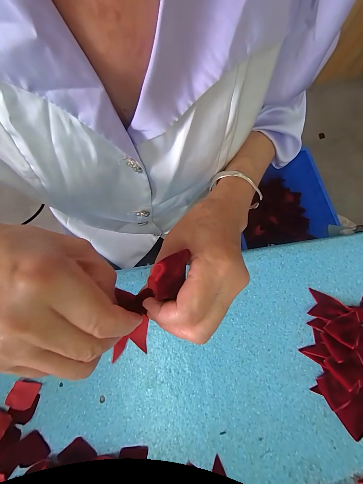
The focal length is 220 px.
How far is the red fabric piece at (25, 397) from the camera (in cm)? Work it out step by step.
Edge pixels: (31, 381), (14, 410)
Real size ≈ 4.4 cm
Apparent size = √((31 - 14)² + (410 - 381)²) = 34 px
Depth = focal length × real size / apparent size = 220 × 4.4 / 34 = 28.5 cm
